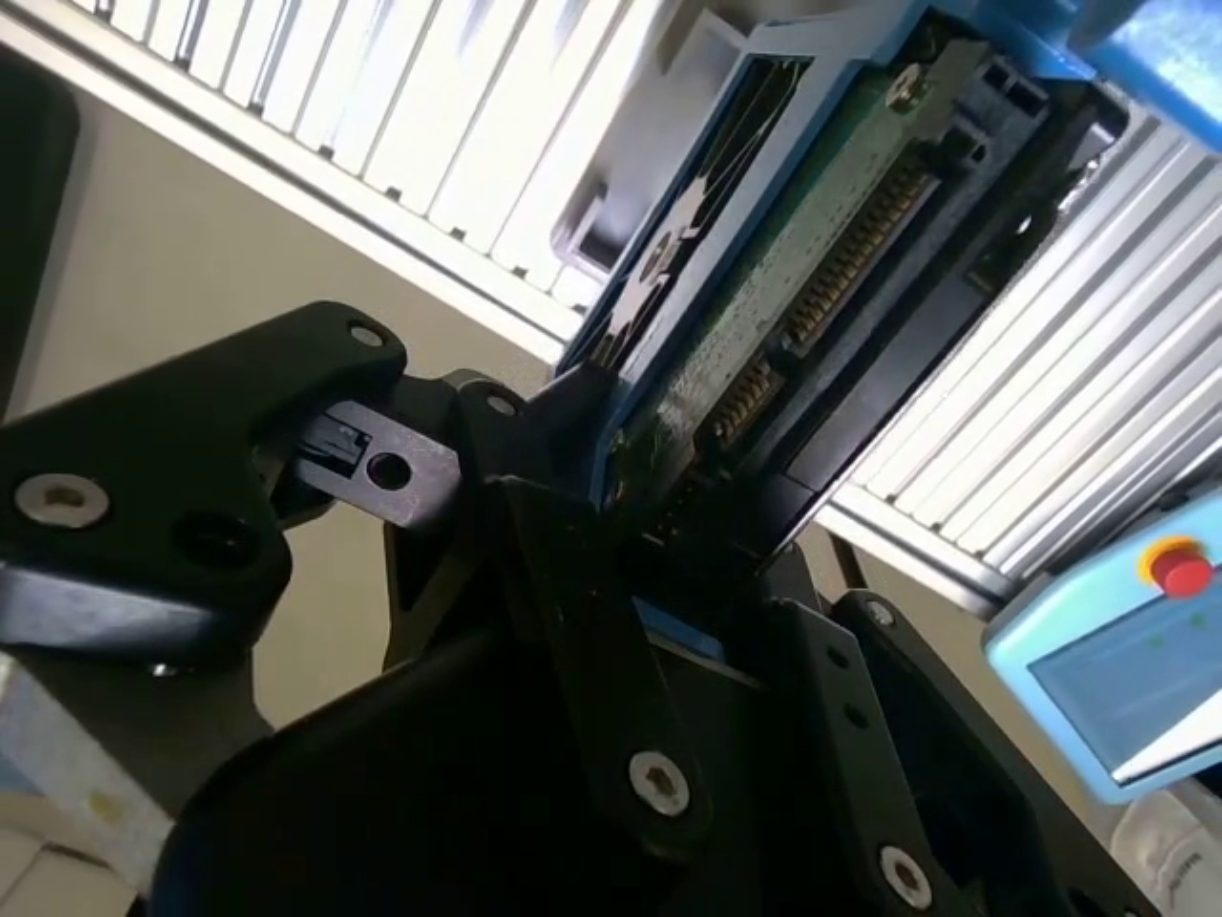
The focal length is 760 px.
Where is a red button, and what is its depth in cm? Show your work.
Position in the image: (1180, 572)
Opposite edges: (1160, 583), (1208, 559)
Apparent span = sqrt((1208 - 1160)^2 + (583 - 559)^2) = 54 px
True span: about 3.0 cm
Distance = focal length * true span / apparent span = 760 * 3.0 / 54 = 42.2 cm
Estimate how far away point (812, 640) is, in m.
0.099
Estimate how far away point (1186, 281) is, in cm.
41.1
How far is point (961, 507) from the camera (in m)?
0.490
